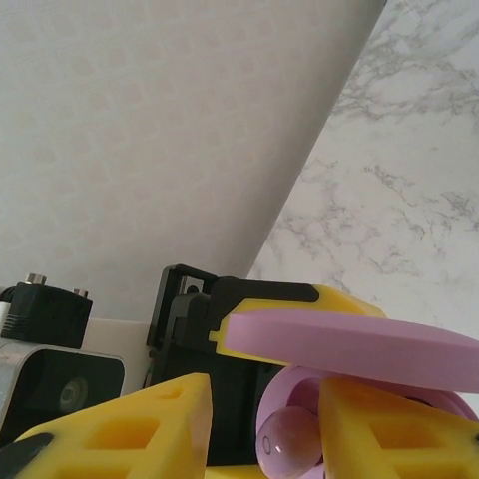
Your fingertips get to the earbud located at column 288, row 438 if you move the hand 0.6cm right, 1.6cm down and 0.0cm forward.
